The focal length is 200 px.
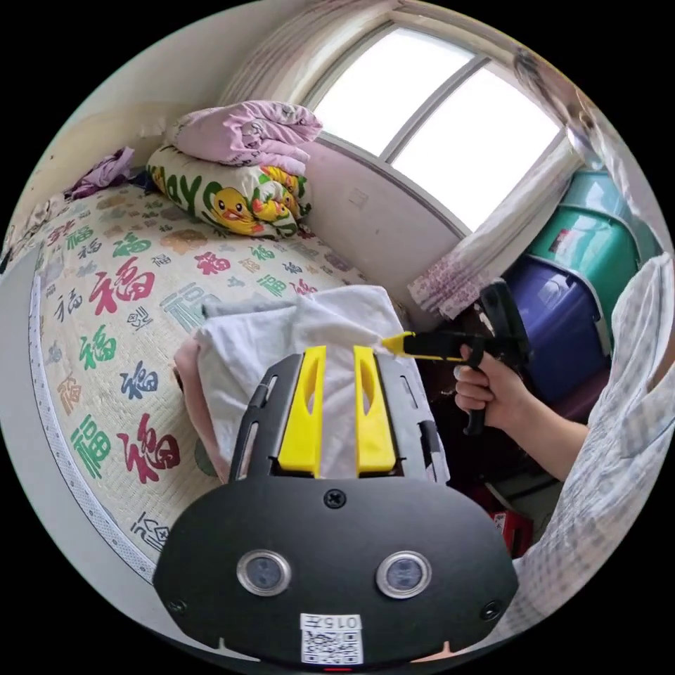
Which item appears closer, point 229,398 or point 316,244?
point 229,398

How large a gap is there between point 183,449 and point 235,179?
842 millimetres

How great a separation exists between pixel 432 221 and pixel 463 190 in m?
0.383

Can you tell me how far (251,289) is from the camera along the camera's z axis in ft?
1.999

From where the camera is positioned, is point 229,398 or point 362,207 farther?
point 362,207

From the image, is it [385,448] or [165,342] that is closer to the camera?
[385,448]

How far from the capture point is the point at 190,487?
235 mm

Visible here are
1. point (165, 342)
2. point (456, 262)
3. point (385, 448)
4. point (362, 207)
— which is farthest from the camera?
point (362, 207)

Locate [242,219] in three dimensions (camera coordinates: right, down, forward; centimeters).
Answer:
(-40.5, -50.8, 65.4)

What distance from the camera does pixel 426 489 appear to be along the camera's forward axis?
4.6 cm

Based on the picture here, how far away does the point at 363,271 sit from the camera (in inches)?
45.13

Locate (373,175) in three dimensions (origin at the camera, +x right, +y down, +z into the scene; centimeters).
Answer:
(17.4, -91.7, 83.3)

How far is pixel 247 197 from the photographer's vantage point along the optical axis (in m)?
0.579

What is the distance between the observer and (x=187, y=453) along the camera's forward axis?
268mm

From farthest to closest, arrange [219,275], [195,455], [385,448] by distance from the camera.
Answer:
[219,275], [195,455], [385,448]

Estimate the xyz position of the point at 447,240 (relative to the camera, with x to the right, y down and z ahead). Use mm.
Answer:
(559, -541, 864)

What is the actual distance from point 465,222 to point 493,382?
4.101ft

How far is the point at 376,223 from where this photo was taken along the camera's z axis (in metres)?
0.975

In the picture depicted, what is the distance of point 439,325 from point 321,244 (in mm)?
856

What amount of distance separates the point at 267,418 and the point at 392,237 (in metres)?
1.142

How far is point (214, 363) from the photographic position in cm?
21.4

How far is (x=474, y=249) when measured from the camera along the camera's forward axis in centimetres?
70.9

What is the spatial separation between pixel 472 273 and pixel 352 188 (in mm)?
787
